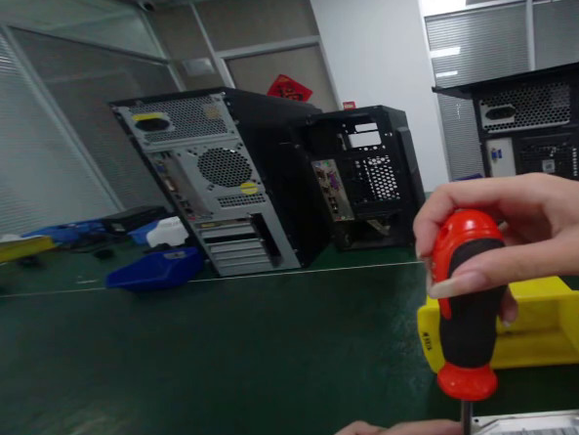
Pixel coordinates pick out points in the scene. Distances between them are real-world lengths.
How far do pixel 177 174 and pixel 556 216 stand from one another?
0.628 metres

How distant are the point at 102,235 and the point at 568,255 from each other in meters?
1.643

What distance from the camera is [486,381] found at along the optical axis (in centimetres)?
11.6

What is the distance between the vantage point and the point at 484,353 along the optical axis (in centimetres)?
11.5

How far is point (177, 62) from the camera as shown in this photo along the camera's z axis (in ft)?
13.431

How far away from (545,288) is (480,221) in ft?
0.667

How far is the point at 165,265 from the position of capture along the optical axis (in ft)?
2.517

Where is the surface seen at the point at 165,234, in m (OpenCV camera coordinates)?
(-0.324, 0.062, 1.127)

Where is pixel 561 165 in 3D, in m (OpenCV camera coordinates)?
(0.414, -0.112, 0.367)

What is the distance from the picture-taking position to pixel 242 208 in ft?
2.059

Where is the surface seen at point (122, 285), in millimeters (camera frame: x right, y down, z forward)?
(-276, 163, 754)

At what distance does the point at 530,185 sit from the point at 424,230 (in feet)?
0.169

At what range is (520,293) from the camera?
23.2 cm

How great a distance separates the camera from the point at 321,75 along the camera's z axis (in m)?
3.033

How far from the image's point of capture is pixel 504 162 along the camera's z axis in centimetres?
43.0

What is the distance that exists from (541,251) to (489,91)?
471 mm

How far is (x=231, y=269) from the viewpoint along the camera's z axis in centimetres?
71.5

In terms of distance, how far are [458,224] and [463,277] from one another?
1.31 inches
